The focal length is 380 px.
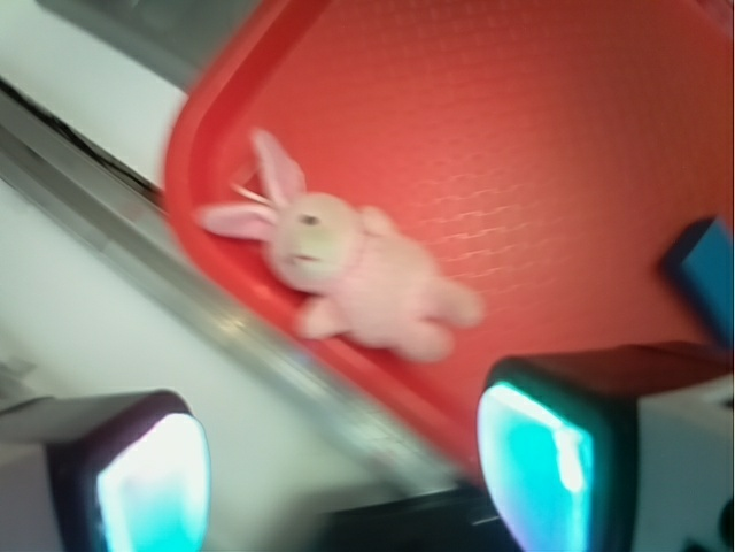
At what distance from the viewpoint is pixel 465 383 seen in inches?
5.87

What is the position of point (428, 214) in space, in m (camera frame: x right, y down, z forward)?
(0.032, -0.027, 0.154)

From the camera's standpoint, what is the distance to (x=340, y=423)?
0.149m

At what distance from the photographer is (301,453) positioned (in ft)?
0.516

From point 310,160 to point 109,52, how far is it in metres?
0.116

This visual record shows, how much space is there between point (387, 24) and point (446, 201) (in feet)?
0.270

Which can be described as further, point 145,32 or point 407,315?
point 145,32

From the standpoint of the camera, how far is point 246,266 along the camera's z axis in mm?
142

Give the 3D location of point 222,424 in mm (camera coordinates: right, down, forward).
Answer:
(-54, 61, 158)

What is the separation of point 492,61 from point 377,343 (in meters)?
0.130

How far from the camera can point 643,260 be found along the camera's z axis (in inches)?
6.00

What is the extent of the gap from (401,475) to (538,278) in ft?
0.315

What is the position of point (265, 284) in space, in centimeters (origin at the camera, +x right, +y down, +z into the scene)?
(-3.1, 0.1, 14.0)

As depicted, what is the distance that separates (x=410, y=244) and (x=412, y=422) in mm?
64

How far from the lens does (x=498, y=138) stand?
155 millimetres

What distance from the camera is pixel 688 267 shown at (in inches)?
5.60

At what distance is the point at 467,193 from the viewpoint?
0.154m

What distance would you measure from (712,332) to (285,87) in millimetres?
211

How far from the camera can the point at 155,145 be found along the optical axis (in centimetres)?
16.4
